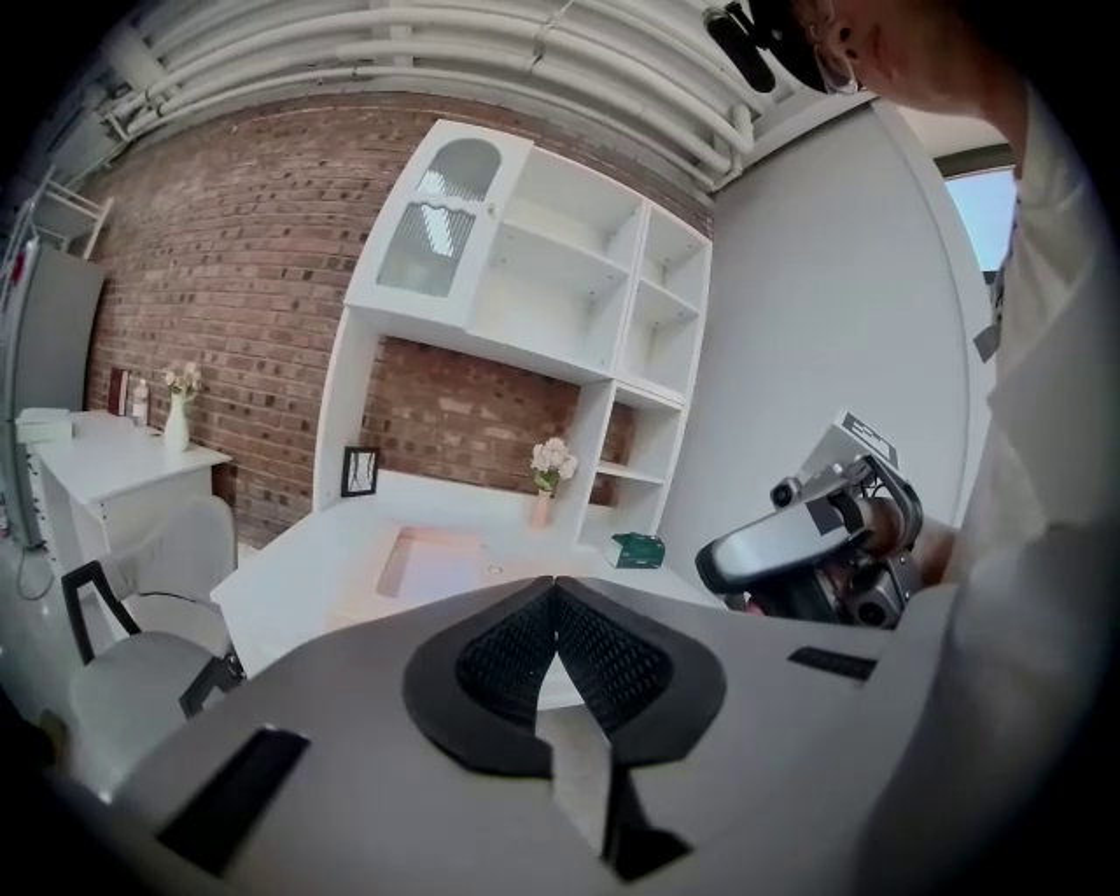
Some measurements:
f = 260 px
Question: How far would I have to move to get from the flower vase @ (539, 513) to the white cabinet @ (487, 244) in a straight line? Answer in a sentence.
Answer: My estimate is 784mm.

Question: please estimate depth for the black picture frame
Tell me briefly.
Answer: About 691mm from the camera.

